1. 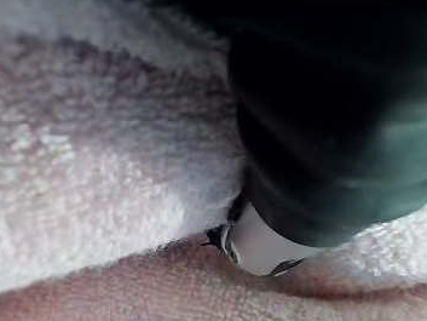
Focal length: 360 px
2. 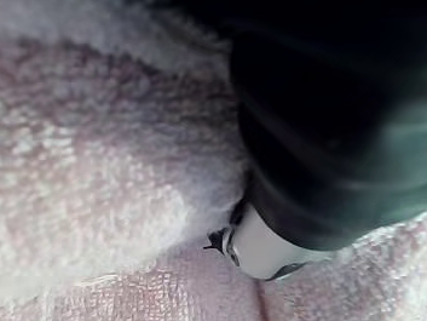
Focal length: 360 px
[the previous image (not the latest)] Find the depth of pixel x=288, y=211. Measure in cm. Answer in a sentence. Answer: I'd say 7.7 cm.
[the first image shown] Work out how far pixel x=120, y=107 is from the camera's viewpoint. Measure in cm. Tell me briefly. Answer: Estimated at 8.3 cm.
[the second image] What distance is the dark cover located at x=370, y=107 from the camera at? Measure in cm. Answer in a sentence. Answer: The depth is 6.0 cm.
